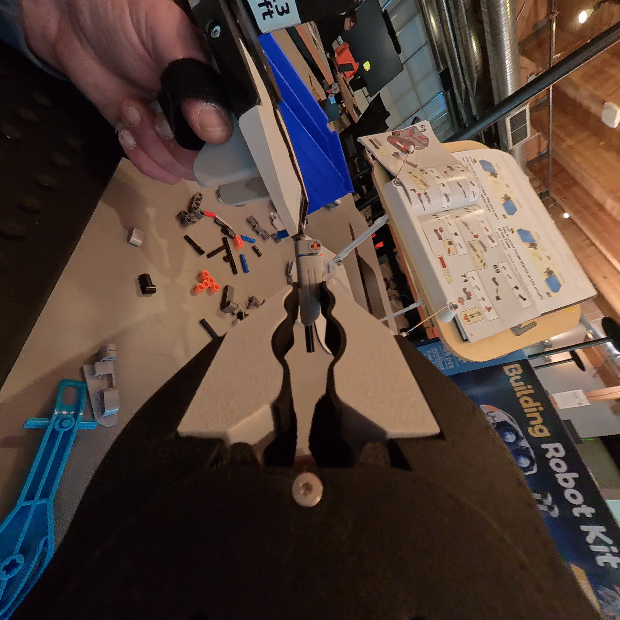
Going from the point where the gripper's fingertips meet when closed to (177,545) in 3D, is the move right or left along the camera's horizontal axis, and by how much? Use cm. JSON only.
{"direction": "left", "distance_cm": 2.2}

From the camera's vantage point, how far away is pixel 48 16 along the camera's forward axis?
0.492 ft

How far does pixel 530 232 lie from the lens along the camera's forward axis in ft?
1.321

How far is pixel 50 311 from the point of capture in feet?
0.514

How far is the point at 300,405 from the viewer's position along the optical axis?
0.983ft

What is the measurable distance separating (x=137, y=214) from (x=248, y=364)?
0.725ft

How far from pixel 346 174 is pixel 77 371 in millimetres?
507

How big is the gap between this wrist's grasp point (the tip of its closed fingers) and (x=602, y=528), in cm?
37.5

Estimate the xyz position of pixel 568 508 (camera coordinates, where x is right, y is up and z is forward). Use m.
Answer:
(0.267, -0.205, 0.269)

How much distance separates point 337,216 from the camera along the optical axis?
693mm

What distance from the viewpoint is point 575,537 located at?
258 mm

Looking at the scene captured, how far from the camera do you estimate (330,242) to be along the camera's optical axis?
0.580 m

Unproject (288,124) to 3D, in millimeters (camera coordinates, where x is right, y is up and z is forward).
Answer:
(-30, 265, 372)

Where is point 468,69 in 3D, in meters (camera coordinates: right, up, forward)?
(3.002, 4.553, 4.920)

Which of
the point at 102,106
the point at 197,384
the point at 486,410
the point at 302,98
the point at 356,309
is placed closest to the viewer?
the point at 197,384

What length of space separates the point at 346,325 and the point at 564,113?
22.939ft

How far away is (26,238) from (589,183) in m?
6.418

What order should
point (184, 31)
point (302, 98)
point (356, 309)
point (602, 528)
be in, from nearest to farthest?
point (356, 309)
point (184, 31)
point (602, 528)
point (302, 98)

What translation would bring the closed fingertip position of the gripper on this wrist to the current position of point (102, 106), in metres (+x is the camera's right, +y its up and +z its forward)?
(-0.141, 0.124, 0.024)

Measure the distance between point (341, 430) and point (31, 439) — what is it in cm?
16.3

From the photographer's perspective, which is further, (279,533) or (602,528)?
(602,528)

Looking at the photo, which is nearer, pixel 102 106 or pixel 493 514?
pixel 493 514

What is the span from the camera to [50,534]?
0.385ft

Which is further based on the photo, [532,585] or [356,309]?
[356,309]

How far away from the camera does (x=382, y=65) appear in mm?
4980

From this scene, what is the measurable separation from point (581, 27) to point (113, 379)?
616.7cm

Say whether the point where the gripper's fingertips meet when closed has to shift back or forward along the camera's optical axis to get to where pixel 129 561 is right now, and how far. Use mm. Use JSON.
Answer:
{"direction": "back", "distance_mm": 112}
